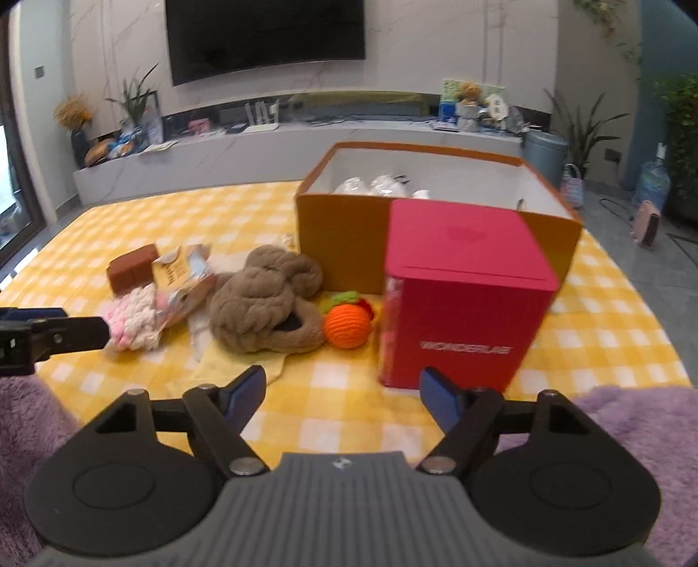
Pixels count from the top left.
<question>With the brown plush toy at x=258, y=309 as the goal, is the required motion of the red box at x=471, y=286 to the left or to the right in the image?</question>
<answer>left</answer>
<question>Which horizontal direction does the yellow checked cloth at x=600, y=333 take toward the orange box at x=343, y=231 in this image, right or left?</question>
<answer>left</answer>
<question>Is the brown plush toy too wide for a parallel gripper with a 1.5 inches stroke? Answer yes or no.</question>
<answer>Yes</answer>
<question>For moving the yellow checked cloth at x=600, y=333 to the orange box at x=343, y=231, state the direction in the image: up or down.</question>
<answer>up</answer>
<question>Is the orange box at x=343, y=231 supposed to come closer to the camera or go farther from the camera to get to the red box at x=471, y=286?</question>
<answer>closer</answer>
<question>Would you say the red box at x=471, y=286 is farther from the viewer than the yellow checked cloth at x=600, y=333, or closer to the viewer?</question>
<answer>closer</answer>
